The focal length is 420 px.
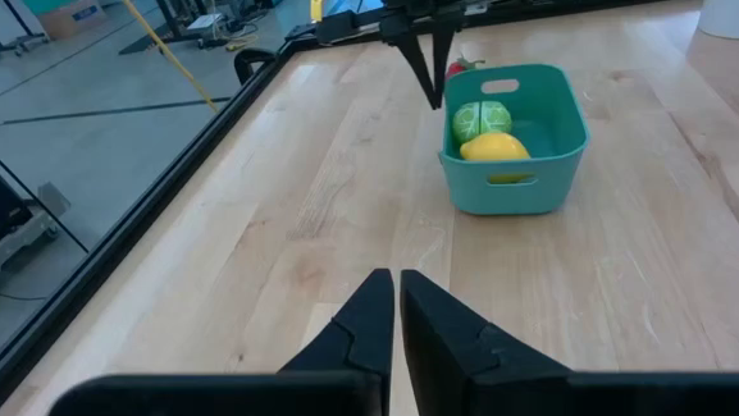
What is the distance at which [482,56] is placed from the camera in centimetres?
57.4

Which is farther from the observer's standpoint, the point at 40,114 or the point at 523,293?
the point at 40,114

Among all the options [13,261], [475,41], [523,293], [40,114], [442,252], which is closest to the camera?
[523,293]

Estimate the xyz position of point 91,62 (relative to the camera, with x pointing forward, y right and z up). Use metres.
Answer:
(4.837, -3.295, 1.729)

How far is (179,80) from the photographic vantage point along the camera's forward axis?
144.89 inches

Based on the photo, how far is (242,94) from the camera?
616 millimetres

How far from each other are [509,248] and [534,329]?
6.9cm

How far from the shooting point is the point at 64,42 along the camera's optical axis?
5312mm

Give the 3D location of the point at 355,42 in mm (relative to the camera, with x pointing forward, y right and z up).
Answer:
(720, -25, 284)

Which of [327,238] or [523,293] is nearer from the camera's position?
[523,293]

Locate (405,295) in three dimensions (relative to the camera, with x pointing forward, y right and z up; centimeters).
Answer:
(9.2, 0.8, -1.9)

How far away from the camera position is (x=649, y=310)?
246mm

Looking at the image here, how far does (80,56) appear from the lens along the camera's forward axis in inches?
200.04

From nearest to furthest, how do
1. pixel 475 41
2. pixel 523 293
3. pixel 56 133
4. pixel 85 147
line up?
pixel 523 293 → pixel 475 41 → pixel 85 147 → pixel 56 133

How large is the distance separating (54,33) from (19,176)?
145.25 inches

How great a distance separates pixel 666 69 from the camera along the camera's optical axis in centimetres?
45.2

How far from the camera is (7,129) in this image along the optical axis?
361.1 cm

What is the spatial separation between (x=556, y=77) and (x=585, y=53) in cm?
19.3

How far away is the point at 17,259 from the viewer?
1949mm

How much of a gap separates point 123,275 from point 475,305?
0.31m

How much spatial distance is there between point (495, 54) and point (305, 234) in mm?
389

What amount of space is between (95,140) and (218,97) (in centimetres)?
94.9

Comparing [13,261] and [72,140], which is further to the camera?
[72,140]
